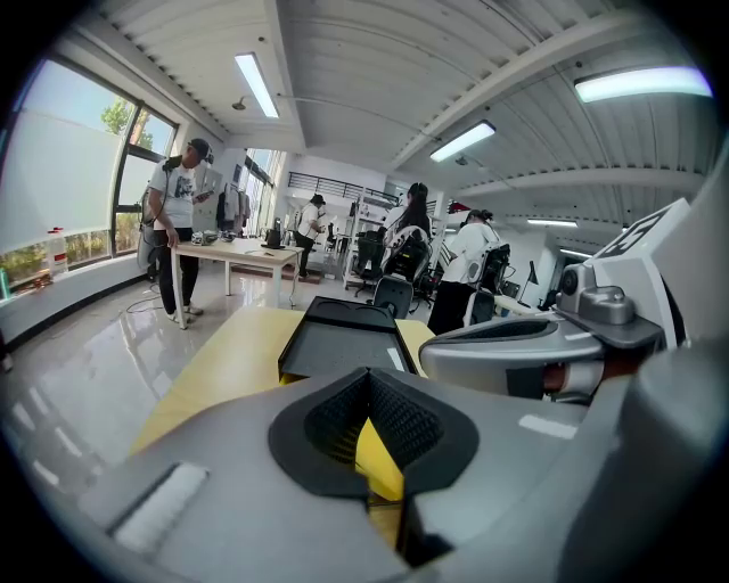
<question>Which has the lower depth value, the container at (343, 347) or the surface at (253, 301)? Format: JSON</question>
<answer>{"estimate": "container at (343, 347)"}</answer>
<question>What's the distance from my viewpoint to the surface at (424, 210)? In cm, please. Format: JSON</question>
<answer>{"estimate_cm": 145.0}</answer>
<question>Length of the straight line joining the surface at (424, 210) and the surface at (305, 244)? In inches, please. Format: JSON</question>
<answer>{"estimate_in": 86.1}</answer>
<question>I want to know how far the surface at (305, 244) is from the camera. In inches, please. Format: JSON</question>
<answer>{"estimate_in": 114.7}</answer>
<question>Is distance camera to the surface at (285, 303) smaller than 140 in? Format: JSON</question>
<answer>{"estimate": true}</answer>
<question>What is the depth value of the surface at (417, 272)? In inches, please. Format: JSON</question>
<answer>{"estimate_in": 61.4}</answer>
